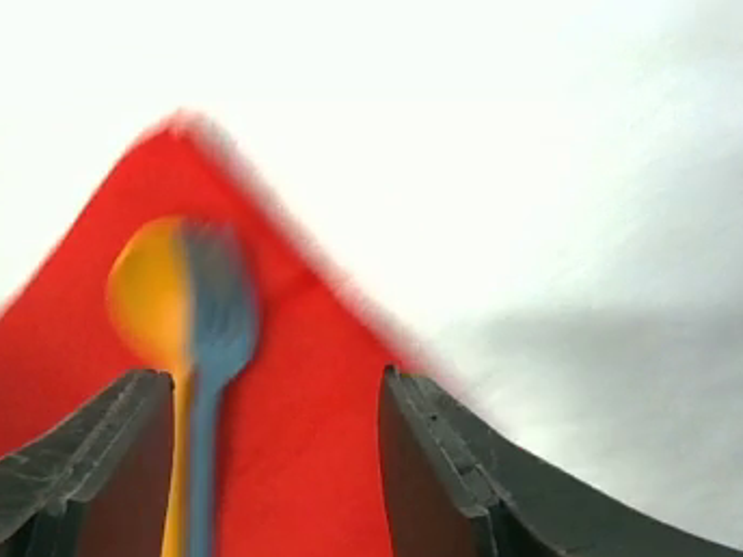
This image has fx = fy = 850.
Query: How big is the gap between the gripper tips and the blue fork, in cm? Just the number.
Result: 10.3
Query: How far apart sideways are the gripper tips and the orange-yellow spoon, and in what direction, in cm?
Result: 3.6 to the left
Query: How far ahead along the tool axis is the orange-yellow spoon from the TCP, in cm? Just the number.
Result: 8.4
